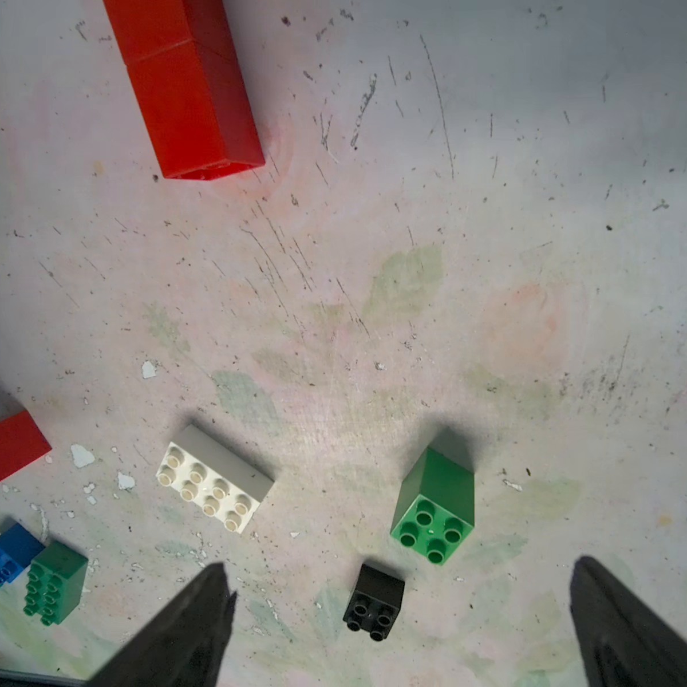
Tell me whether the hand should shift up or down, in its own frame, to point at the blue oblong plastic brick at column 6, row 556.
Go down.
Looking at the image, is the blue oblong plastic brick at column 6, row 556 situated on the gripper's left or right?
Looks like left.
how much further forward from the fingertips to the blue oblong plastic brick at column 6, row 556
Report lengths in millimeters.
Approx. 143 millimeters.
